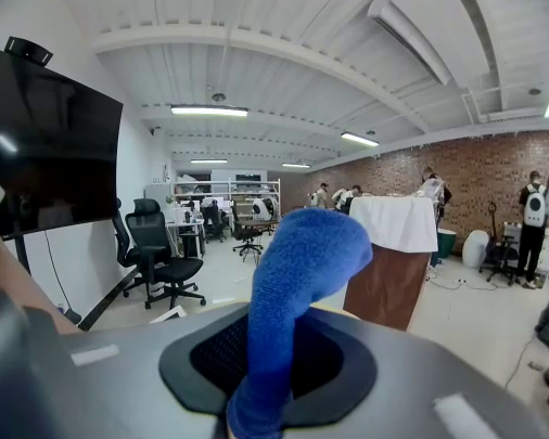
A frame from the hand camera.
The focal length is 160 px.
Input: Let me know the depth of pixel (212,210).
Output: 12.9 ft.
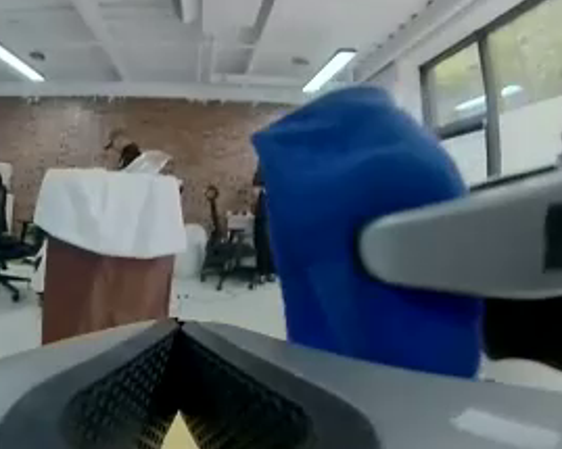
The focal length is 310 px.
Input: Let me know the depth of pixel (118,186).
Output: 2.5 ft.
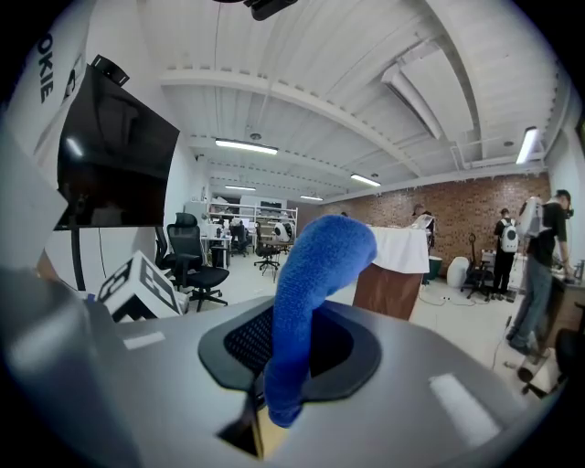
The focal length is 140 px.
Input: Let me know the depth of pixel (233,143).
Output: 6.6 ft.
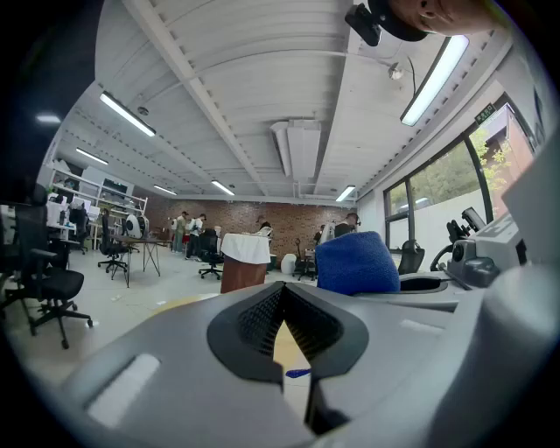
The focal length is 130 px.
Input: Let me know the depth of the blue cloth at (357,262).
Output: 0.4 ft.
